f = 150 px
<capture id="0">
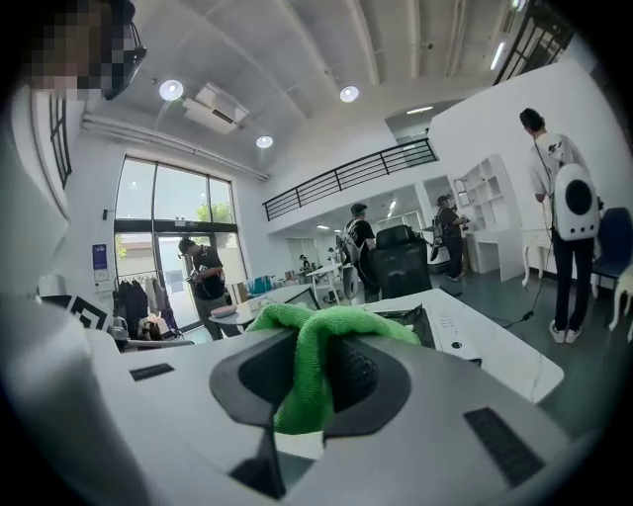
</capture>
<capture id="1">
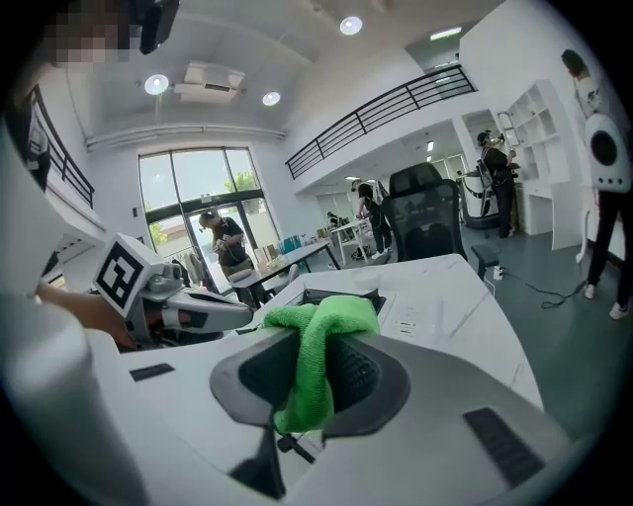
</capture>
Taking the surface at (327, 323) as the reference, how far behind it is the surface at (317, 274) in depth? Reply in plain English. Seen from the camera, the surface at (317, 274) lies further off than the surface at (327, 323) by about 0.63 m.
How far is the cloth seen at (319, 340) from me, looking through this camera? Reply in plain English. The camera depth at the cloth seen at (319, 340) is 0.08 m.
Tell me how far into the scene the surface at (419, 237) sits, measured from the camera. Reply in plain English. The z-distance from the camera to the surface at (419, 237) is 0.87 m.
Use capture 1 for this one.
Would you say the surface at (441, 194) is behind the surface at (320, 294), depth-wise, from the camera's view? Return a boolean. True
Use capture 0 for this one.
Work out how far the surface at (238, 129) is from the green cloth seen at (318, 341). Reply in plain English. The vector from the surface at (238, 129) to the green cloth seen at (318, 341) has a length of 6.09 m.
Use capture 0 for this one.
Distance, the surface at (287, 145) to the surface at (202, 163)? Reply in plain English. Straight-line distance, the surface at (287, 145) to the surface at (202, 163): 3.06 m.
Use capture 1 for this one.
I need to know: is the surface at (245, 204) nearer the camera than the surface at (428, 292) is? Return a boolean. False
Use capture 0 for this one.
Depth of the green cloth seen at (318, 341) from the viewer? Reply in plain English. The green cloth seen at (318, 341) lies at roughly 0.08 m from the camera.
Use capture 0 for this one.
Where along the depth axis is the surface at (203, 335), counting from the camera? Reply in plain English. The surface at (203, 335) lies at roughly 2.41 m from the camera.
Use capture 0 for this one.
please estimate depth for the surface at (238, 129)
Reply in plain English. The estimated depth of the surface at (238, 129) from the camera is 3.82 m.
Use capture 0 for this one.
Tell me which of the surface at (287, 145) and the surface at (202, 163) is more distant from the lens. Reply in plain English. Looking at the surface at (287, 145) and the surface at (202, 163), the one further back is the surface at (287, 145).
